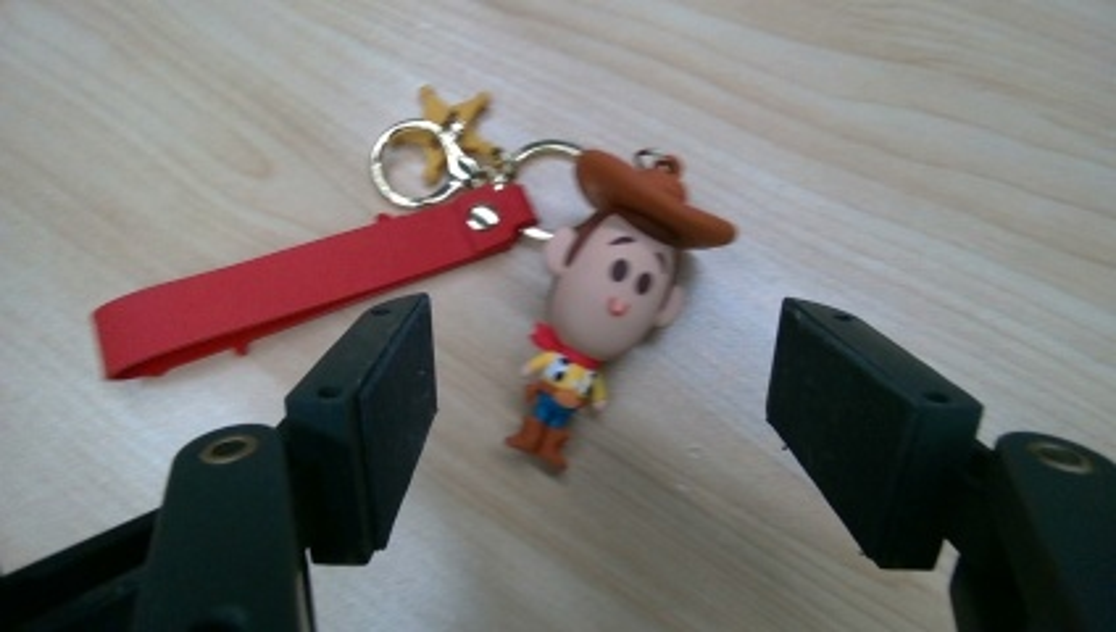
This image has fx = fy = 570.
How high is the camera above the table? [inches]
5.6 inches
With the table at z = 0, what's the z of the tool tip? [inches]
1.2 inches
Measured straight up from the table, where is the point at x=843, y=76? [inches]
0.0 inches
